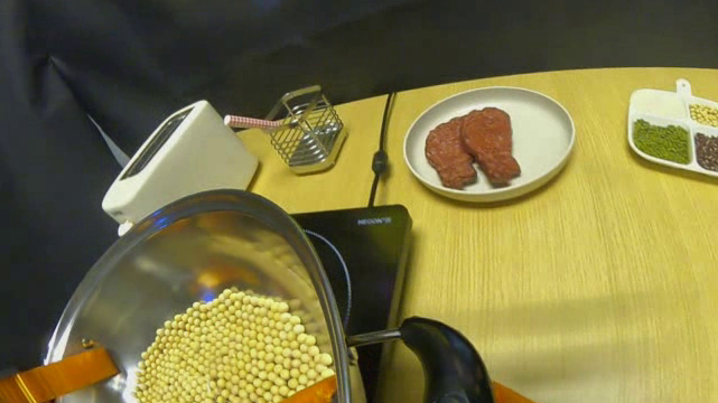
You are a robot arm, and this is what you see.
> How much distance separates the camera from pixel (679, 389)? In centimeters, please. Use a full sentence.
Pixel (679, 389) appears at a camera distance of 15.0 centimeters.
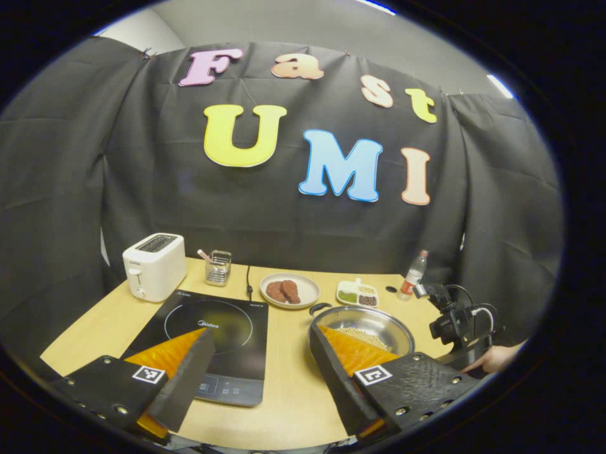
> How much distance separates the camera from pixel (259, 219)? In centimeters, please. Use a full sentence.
Pixel (259, 219) appears at a camera distance of 84.1 centimeters.
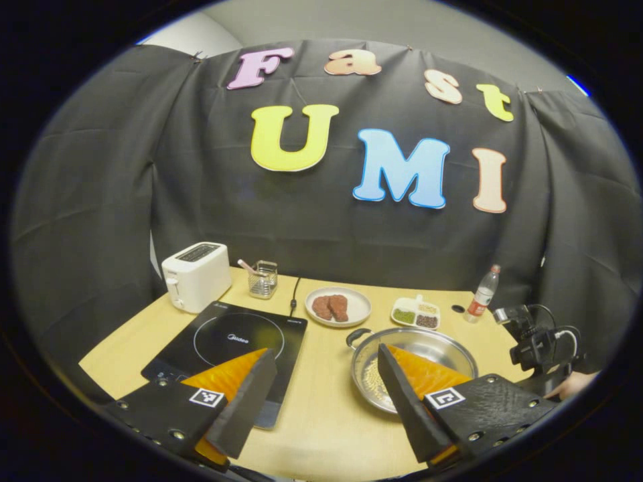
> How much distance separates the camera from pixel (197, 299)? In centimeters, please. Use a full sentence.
Pixel (197, 299) appears at a camera distance of 53.2 centimeters.
